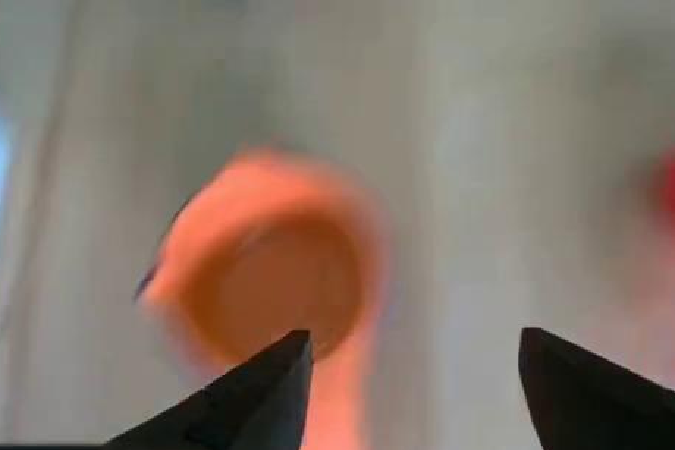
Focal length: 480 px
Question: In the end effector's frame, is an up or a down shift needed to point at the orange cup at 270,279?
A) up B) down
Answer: B) down

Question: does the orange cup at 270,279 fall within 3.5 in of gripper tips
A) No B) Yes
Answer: A) No

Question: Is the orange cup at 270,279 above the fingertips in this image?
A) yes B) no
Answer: A) yes

